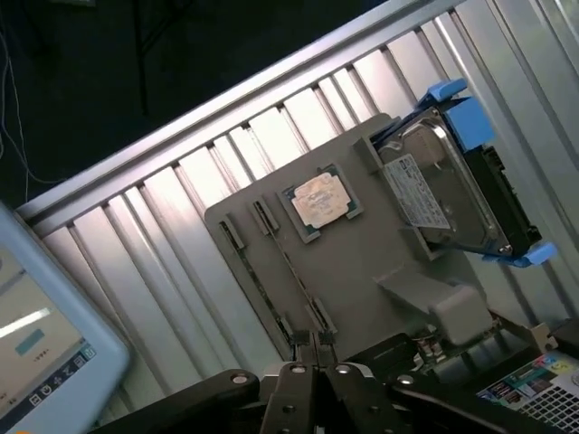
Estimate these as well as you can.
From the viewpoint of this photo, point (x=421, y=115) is 22.1cm away.
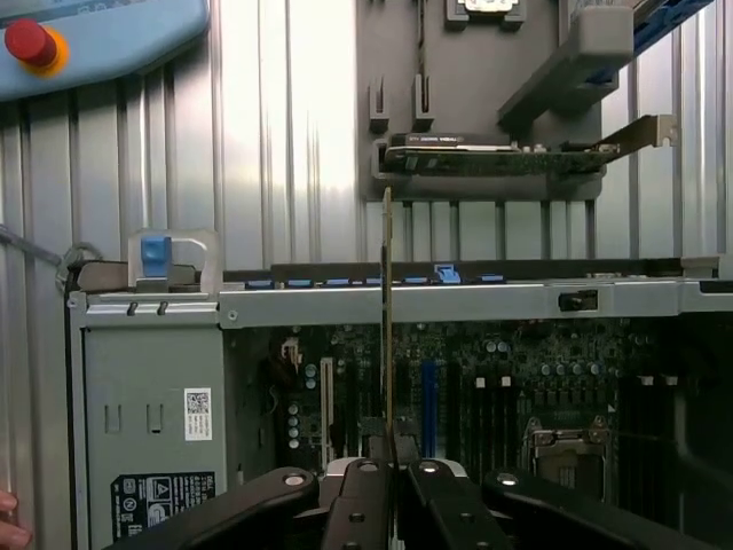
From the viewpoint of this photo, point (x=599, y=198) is 38.9cm away.
